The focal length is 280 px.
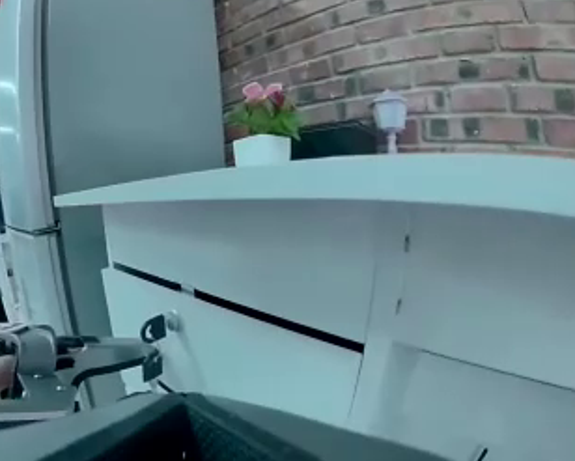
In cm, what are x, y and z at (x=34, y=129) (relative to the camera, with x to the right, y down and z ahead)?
(-42.6, -20.0, 35.7)

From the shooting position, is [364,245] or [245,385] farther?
[245,385]

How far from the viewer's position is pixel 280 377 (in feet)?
0.60

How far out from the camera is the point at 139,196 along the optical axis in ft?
0.48

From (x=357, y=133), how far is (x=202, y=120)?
17.65 inches

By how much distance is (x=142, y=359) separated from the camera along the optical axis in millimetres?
206

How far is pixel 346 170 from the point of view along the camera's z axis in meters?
0.09

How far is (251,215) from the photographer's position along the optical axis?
18.3 centimetres

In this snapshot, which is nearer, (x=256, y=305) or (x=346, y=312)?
(x=346, y=312)

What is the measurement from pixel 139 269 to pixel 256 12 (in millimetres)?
846

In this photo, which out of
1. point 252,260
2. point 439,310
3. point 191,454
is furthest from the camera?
point 252,260

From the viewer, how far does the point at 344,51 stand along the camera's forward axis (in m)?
0.67

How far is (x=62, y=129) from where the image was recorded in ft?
1.33

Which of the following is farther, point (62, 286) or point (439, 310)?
point (62, 286)

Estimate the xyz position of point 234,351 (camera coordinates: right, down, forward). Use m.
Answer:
(-0.036, 0.092, 0.202)

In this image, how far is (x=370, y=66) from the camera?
64.3 centimetres

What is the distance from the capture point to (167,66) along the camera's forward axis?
2.028 ft

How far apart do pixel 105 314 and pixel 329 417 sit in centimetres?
54.1

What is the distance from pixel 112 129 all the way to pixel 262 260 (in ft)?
1.71

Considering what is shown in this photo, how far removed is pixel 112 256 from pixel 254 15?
32.34 inches

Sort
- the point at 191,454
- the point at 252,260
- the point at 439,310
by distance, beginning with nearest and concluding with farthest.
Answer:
the point at 191,454 < the point at 439,310 < the point at 252,260

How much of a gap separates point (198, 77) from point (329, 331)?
771 mm

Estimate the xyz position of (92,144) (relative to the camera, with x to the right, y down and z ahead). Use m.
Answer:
(-0.371, -0.186, 0.463)
